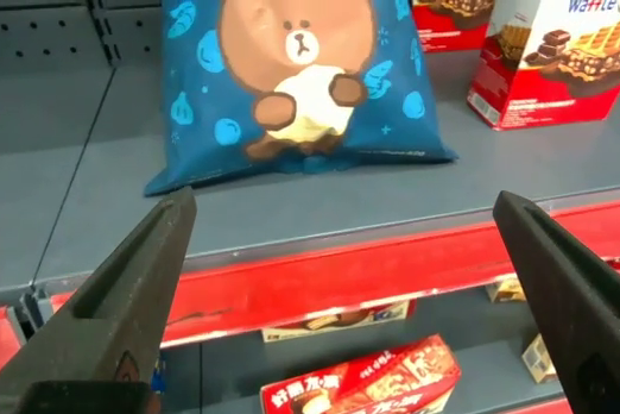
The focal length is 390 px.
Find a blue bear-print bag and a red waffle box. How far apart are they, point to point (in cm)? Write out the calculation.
Blue bear-print bag: at (299, 91), depth ≈ 22.6 cm
Red waffle box: at (563, 48), depth ≈ 27.5 cm
Difference across the image ≈ 19.2 cm
Depth difference = 27.5 − 22.6 = 4.9 cm
Total distance = √(difference across the image² + depth difference²) = √(19.2² + 4.9²) = 19.8 cm
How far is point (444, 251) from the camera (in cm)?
24.2
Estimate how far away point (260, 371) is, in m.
0.615
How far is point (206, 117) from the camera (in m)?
0.228
